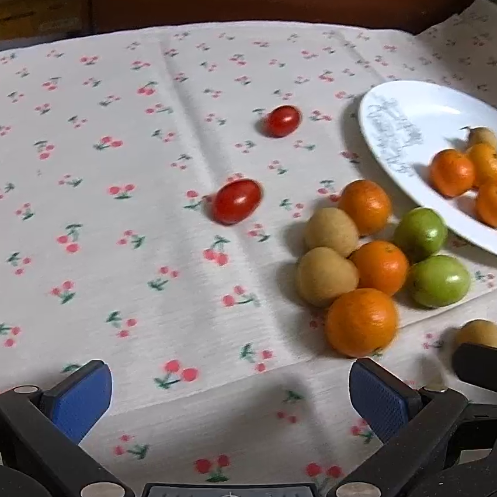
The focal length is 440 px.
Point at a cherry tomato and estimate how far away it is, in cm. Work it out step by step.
Pixel: (238, 198)
Opposite edges: (212, 215), (260, 186)
Size in pixels = √((260 − 212)² + (215 − 186)²) = 56 px
Real size ≈ 3.1 cm
Distance = focal length × real size ÷ size in pixels = 440 × 3.1 ÷ 56 = 24.4 cm
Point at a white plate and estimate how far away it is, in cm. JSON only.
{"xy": [407, 120], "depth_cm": 31.9}
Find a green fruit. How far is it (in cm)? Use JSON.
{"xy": [440, 280], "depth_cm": 20.6}
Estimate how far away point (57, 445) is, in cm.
7.3
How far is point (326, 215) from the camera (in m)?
0.219
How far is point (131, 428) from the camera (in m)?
0.164
